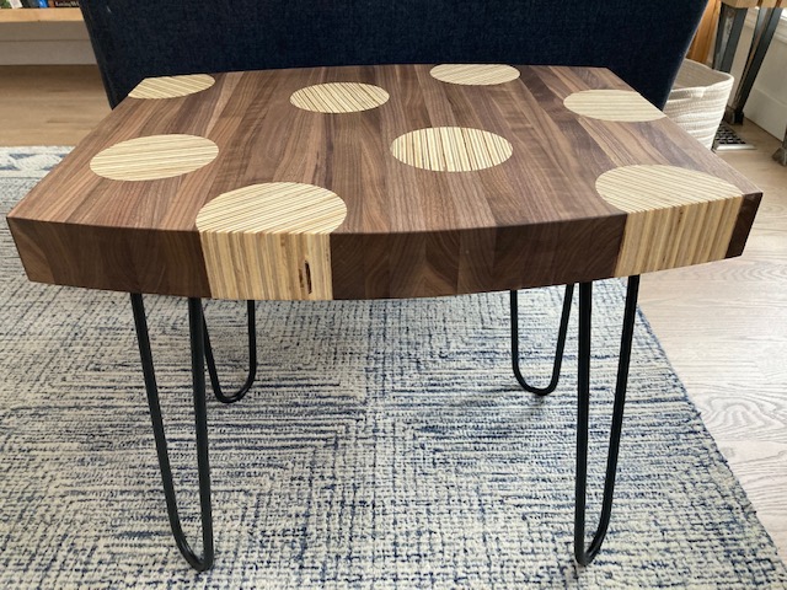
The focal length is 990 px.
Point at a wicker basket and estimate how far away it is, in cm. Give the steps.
Pixel: (699, 100)
Opposite edges: (697, 140), (701, 64)
Size in the image = √((701 − 697)² + (140 − 64)²) = 76 px
Real size ≈ 19.0 cm
Distance = focal length × real size ÷ size in the image = 990 × 19.0 ÷ 76 = 247.5 cm
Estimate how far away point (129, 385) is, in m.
1.96
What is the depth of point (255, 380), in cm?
196.9
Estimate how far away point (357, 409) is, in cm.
188.1
